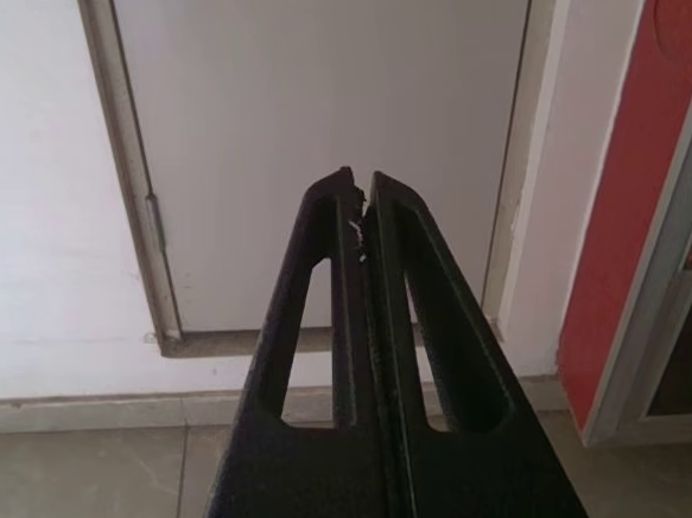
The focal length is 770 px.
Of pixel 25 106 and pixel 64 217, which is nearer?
pixel 25 106

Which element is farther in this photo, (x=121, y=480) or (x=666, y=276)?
(x=121, y=480)

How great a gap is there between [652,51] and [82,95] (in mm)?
691

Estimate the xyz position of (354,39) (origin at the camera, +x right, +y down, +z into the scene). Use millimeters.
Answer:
(9, -277, 961)

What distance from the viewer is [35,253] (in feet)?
3.739

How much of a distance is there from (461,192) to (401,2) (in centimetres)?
31.6

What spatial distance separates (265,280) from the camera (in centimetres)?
124.6

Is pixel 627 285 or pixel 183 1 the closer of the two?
pixel 183 1

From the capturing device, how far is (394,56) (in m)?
0.980

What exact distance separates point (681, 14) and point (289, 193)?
0.553m

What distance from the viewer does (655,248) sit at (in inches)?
36.48

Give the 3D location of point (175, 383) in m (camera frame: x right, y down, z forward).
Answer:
(-0.305, 0.219, 1.362)

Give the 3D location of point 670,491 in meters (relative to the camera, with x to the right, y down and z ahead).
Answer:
(0.524, 0.376, 1.301)

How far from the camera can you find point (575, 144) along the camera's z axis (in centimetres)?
104.0

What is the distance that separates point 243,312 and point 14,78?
0.534 metres

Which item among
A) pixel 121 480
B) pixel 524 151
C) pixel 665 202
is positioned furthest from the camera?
pixel 121 480

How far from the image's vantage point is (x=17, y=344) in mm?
1276

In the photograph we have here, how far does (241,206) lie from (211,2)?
321 mm

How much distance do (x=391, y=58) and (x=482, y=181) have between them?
9.77 inches

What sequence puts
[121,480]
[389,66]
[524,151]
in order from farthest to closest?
[121,480]
[524,151]
[389,66]

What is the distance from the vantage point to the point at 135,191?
3.613 feet

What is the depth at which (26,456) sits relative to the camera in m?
1.358

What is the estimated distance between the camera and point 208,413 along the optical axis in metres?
1.395
